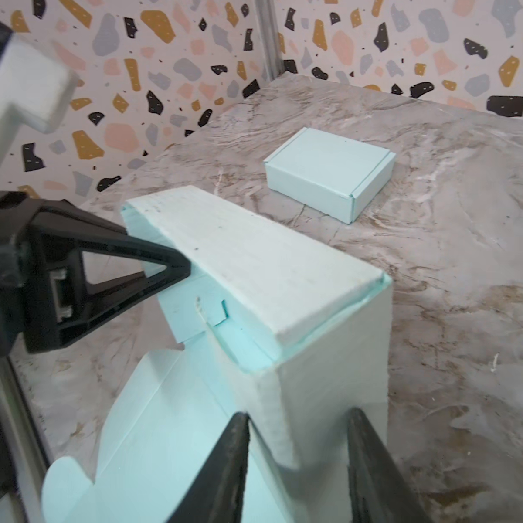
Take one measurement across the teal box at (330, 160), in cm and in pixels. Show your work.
True size ≈ 11.1 cm
Opposite edges: (310, 206), (342, 136)
Apparent size = √((342 - 310)² + (206 - 136)²) = 77 px
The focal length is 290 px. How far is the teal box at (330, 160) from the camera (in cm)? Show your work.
Distance = focal length · true size / apparent size = 290 · 11.1 / 77 = 41.8 cm
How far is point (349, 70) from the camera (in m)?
0.64
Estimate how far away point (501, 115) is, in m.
0.51
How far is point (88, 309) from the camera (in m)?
0.17
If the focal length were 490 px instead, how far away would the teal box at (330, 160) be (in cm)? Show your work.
Distance = focal length · true size / apparent size = 490 · 11.1 / 77 = 70.6 cm
